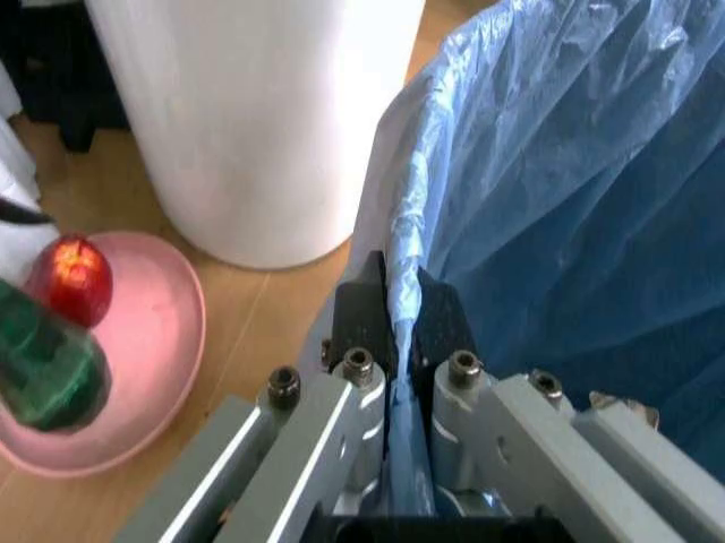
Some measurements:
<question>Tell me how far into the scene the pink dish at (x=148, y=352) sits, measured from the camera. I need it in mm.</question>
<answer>About 408 mm.</answer>
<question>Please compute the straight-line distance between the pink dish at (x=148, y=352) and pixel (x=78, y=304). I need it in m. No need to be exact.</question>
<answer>About 0.08 m apart.</answer>
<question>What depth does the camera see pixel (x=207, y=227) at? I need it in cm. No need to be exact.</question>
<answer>44 cm or so.</answer>
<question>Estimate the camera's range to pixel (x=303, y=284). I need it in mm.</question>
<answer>The camera is 490 mm from pixel (x=303, y=284).</answer>
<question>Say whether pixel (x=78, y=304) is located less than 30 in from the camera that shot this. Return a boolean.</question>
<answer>true</answer>
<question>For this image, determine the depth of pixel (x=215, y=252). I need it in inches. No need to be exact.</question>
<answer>18 in, roughly.</answer>
